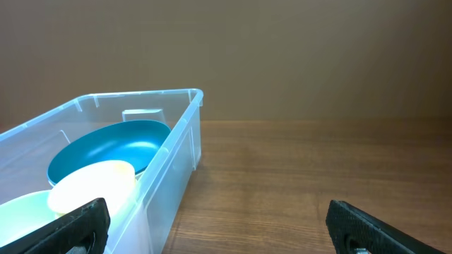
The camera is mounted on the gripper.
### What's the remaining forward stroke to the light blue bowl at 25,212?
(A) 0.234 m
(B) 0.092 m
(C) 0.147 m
C

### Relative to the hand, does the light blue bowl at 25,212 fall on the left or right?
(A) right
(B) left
B

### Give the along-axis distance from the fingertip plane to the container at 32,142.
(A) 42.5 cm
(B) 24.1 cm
B

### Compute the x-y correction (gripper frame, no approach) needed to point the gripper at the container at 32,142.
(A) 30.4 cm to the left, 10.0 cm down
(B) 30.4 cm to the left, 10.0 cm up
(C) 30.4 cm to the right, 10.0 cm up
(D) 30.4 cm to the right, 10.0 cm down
A

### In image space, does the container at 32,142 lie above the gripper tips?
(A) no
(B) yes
B

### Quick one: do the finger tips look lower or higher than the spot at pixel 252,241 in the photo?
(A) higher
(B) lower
A

